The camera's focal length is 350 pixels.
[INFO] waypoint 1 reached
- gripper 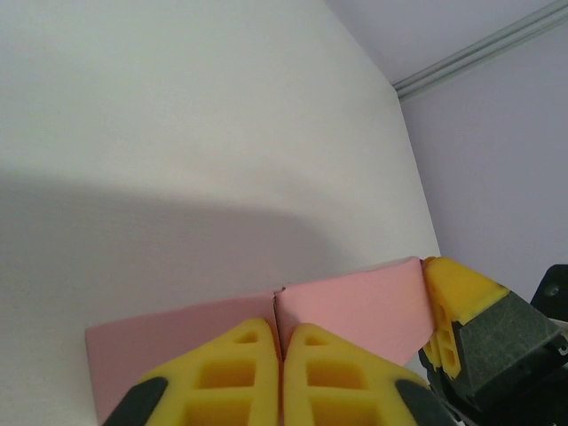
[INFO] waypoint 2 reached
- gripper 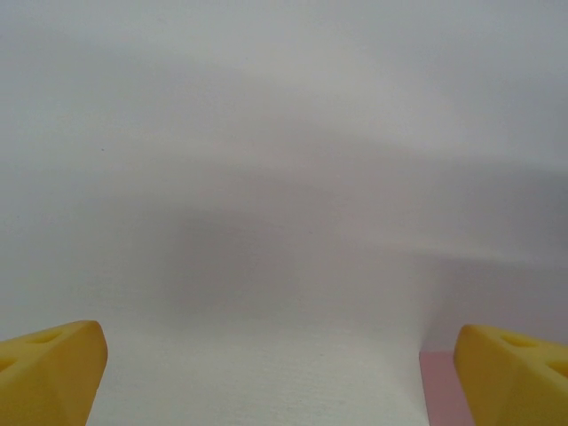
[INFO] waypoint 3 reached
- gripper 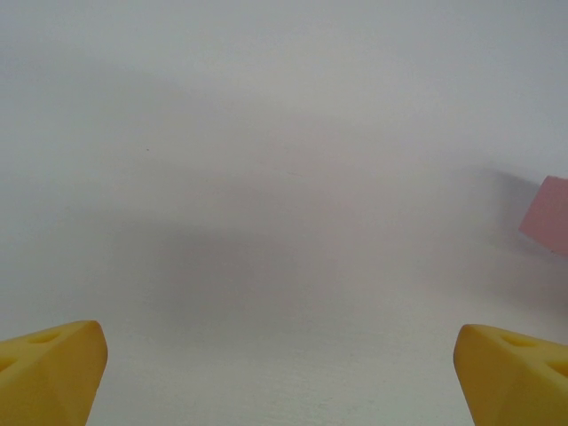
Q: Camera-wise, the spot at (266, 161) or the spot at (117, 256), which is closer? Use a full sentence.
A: When the spot at (266, 161) and the spot at (117, 256) are compared by distance to the camera, the closer is the spot at (117, 256).
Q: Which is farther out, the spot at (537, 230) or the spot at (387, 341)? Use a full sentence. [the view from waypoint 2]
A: Of the spot at (537, 230) and the spot at (387, 341), the one sitting further away is the spot at (537, 230).
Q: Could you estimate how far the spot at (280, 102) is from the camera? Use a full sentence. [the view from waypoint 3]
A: The distance between the lens and the spot at (280, 102) is 264 mm.
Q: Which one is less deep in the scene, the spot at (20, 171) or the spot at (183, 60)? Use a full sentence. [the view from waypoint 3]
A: Of the spot at (183, 60) and the spot at (20, 171), the one nearer the lens is the spot at (20, 171).
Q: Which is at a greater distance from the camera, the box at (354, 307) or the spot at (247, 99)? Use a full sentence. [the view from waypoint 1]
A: When the box at (354, 307) and the spot at (247, 99) are compared by camera distance, the farther is the spot at (247, 99).
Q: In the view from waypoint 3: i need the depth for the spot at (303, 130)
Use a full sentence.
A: The picture puts the spot at (303, 130) at a depth of 260 mm.
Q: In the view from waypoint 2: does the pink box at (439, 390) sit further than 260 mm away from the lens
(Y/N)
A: N
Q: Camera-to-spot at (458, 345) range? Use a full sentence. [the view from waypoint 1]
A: Measured from the camera, the spot at (458, 345) is 177 mm away.
